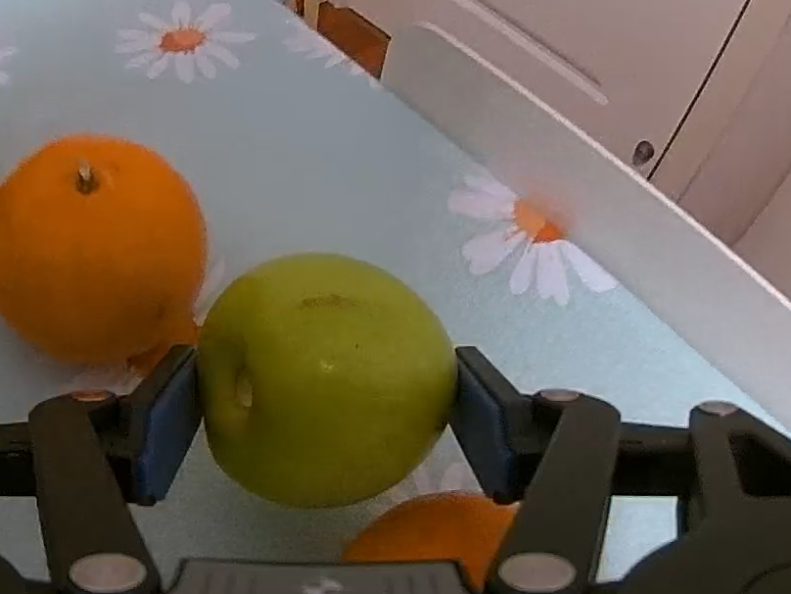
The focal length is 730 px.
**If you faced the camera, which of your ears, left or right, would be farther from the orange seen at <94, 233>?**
Left

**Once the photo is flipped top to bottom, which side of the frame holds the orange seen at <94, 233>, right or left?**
Left

